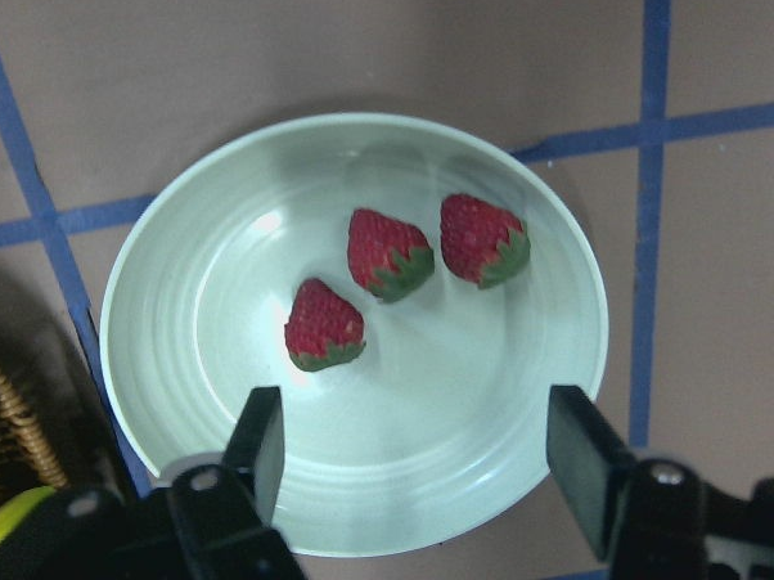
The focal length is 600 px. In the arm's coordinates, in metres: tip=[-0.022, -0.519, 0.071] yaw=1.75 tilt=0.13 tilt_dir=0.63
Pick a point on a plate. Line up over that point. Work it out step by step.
Plate: at (415, 439)
Where the gripper would land: (396, 310)
Gap right in the picture: about 0.010 m
Gap up in the picture: about -0.071 m
Picture right, in the arm's axes = (cos(yaw), sin(yaw)) = (cos(1.75), sin(1.75)) = (-0.178, 0.984)
Picture up, in the arm's axes = (-sin(yaw), cos(yaw)) = (-0.984, -0.178)
Move = gap right * picture right + gap up * picture up = 0.010 * (-0.178, 0.984) + (-0.071) * (-0.984, -0.178) = (0.068, 0.022) m
Target = tip + move = (-0.022, -0.519) + (0.068, 0.022) = (0.046, -0.497) m
Length of the move = sqrt(0.068^2 + 0.022^2) = 0.071 m
Lined up before the move (within 0.02 m)? 0.071 >= 0.02, so no
